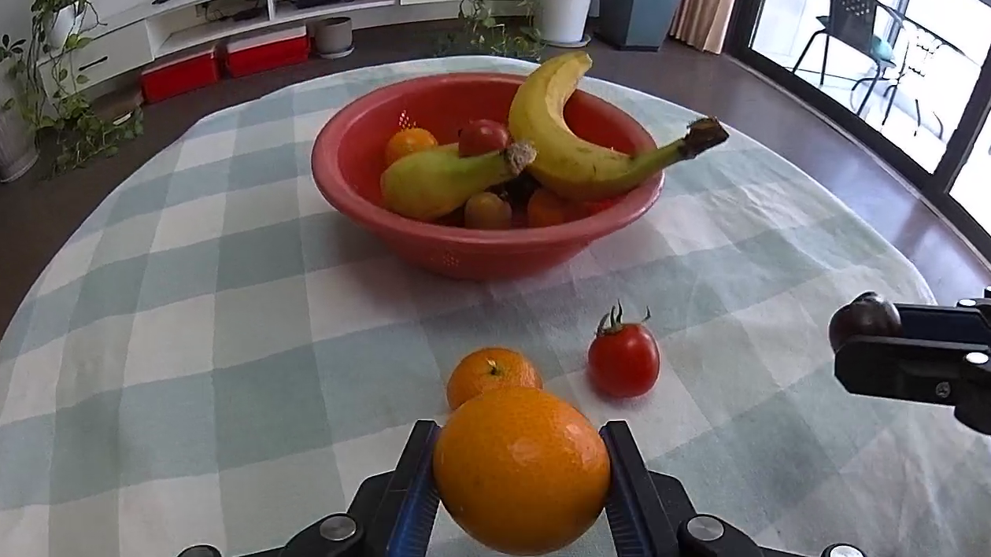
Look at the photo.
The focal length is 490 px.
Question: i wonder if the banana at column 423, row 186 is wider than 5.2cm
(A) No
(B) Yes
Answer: A

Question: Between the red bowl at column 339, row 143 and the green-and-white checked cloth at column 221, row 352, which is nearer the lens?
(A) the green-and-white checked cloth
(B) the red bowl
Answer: A

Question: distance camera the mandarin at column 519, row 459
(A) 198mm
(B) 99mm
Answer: B

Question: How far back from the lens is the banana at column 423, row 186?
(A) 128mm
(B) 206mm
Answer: B

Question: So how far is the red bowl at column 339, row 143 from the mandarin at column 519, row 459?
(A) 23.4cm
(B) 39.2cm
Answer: A

